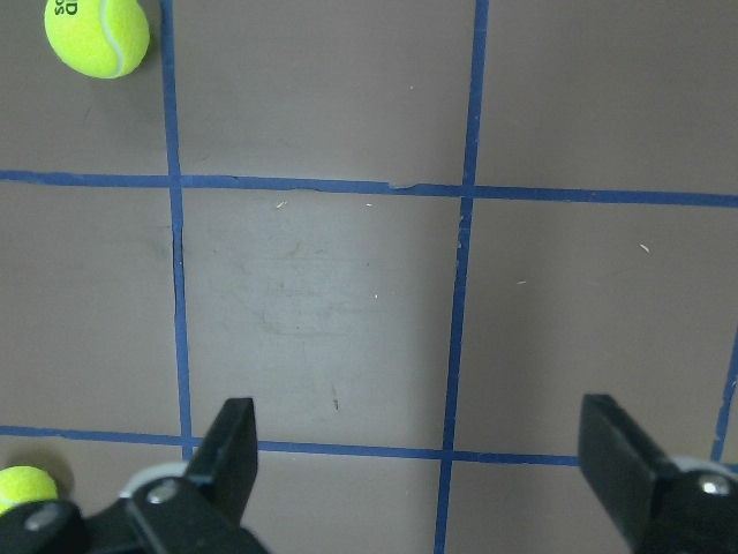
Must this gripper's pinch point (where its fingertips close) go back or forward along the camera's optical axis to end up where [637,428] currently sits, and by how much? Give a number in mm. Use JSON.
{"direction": "back", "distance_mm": 36}

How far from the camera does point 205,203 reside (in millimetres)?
440

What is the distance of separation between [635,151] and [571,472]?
284 mm

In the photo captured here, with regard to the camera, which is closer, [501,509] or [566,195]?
[566,195]

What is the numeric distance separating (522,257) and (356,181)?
14.9 cm

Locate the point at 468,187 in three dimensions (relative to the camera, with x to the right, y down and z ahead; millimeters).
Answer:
(72, -70, 430)

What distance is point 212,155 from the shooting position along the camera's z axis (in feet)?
1.413

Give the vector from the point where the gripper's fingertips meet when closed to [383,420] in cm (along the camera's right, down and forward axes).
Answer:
(-0.7, 9.1, 32.2)

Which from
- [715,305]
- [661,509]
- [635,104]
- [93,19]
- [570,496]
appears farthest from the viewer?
[570,496]

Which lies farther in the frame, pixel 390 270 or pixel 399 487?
pixel 399 487

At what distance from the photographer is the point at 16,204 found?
0.445 m

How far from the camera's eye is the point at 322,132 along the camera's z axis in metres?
0.424

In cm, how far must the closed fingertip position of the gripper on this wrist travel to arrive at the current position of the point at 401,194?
29.3

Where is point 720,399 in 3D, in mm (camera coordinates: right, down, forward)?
(296, 108, 465)

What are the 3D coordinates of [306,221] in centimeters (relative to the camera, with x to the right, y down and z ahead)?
(-5.9, -4.4, 44.1)

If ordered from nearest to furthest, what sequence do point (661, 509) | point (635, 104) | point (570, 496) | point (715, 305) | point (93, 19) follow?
point (661, 509) → point (93, 19) → point (635, 104) → point (715, 305) → point (570, 496)

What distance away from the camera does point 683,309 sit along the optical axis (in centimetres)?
44.8

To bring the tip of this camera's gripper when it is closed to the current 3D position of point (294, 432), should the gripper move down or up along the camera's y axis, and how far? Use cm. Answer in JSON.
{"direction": "down", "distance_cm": 10.3}

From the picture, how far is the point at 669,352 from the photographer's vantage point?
0.457 metres

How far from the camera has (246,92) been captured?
0.419 metres

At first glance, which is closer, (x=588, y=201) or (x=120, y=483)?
(x=588, y=201)

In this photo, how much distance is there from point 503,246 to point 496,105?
0.362 ft

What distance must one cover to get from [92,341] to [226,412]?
401 mm

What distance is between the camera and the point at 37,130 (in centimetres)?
43.1

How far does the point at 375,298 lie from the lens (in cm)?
45.4

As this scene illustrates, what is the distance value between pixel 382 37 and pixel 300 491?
1.306 feet

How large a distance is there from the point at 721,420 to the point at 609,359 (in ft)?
0.385
